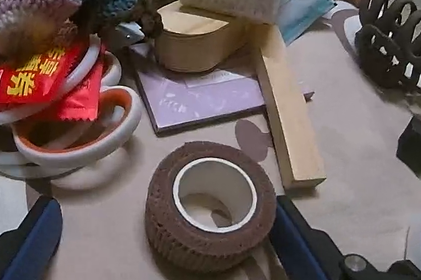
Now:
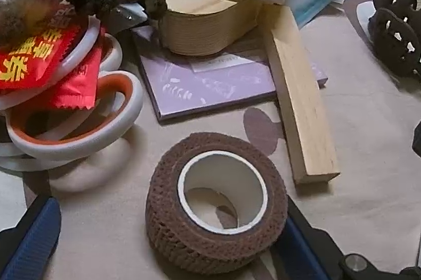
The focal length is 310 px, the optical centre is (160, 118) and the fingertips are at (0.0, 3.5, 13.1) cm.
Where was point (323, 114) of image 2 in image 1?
[309, 124]
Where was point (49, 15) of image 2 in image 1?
[53, 34]
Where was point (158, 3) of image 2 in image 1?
[155, 22]
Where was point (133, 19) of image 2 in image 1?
[131, 37]
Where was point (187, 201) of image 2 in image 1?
[182, 203]
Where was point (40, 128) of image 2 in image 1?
[44, 138]
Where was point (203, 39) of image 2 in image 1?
[197, 57]
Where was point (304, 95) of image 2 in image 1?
[291, 108]
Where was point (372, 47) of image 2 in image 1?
[358, 60]
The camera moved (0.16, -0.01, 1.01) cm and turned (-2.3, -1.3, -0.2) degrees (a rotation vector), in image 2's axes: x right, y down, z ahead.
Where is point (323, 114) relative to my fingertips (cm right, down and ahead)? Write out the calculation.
Match in image 1: (309, 124)
Lens distortion: too large to triangulate
Depth ~ 12.0 cm
Right of the camera ~ 7.0 cm
Down from the camera ~ -0.2 cm
Offset = (right, down, depth) - fingertips = (7.0, -0.2, 12.0) - (0.0, 3.5, 13.1) = (7.0, -3.7, -1.1) cm
Would the fingertips close on that exact spot? no
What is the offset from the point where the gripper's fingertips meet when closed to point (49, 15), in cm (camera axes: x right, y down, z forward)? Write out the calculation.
Match in image 1: (53, 34)
Lens distortion: too large to triangulate
Depth ~ 11.4 cm
Right of the camera ~ -4.5 cm
Down from the camera ~ -4.1 cm
Offset = (right, down, depth) - fingertips = (-4.5, -4.1, 11.4) - (0.0, 3.5, 13.1) = (-4.5, -7.6, -1.7) cm
Would the fingertips close on that exact spot? no
